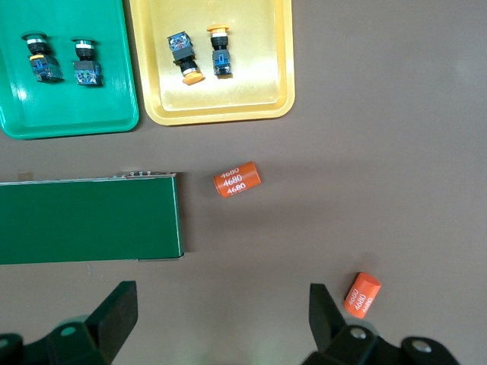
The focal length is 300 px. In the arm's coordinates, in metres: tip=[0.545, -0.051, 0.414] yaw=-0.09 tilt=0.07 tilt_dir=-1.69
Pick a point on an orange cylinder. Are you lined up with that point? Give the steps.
Orange cylinder: at (242, 178)
Spot straight below the gripper: (237, 177)
Offset right in the image ≈ 0.008 m
Offset up in the image ≈ -0.002 m
Image right, in the arm's axes = (cos(yaw), sin(yaw)) = (cos(-0.09), sin(-0.09)) = (0.996, -0.090)
Image up, in the arm's axes = (-sin(yaw), cos(yaw)) = (0.090, 0.996)
Move = offset right × image right + offset up × image up = 0.008 × (0.996, -0.090) + (-0.002) × (0.090, 0.996) = (0.008, -0.003) m
Goal = tip + move = (0.545, -0.051) + (0.008, -0.003) = (0.553, -0.054) m
Distance to move = √(0.008² + (-0.003)²) = 0.009 m
Lined up (within 0.02 m)? 0.009 < 0.02, so yes
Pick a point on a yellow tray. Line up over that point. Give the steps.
Yellow tray: at (259, 91)
Spot straight below the gripper: (237, 177)
Offset right in the image ≈ 0.042 m
Offset up in the image ≈ 0.152 m
Image right, in the arm's axes = (cos(yaw), sin(yaw)) = (cos(-0.09), sin(-0.09)) = (0.996, -0.090)
Image up, in the arm's axes = (-sin(yaw), cos(yaw)) = (0.090, 0.996)
Move = offset right × image right + offset up × image up = 0.042 × (0.996, -0.090) + 0.152 × (0.090, 0.996) = (0.056, 0.148) m
Goal = tip + move = (0.545, -0.051) + (0.056, 0.148) = (0.601, 0.097) m
Distance to move = √(0.056² + 0.148²) = 0.158 m
Lined up already (within 0.02 m)? 0.158 ≥ 0.02, so no
